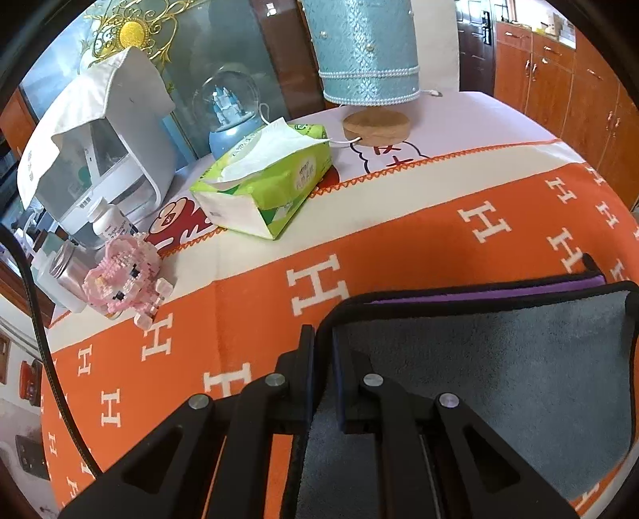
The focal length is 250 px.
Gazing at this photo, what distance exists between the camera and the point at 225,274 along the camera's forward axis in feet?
0.740

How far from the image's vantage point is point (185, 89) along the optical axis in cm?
32.6

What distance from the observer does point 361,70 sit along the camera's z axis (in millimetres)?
203

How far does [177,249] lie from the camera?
26.7 cm

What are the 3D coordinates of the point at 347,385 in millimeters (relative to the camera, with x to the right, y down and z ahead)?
(10, 40, 79)

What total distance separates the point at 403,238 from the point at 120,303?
0.910ft

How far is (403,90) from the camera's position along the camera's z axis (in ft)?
0.717

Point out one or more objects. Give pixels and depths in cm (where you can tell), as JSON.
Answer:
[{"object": "green tissue pack", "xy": [264, 180], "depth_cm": 19.4}, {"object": "blue lamp", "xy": [366, 52]}]

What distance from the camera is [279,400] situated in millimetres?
74

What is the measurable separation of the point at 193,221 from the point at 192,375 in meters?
0.203

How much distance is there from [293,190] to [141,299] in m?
0.192

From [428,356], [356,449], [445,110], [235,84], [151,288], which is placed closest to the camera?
[356,449]

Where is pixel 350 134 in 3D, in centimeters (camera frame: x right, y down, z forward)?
(4.6, -18.9, 30.4)

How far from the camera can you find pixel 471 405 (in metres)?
0.113

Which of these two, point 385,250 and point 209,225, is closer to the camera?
point 385,250

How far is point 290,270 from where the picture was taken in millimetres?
212

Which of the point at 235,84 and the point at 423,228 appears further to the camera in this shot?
the point at 235,84

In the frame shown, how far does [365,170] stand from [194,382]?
281 millimetres
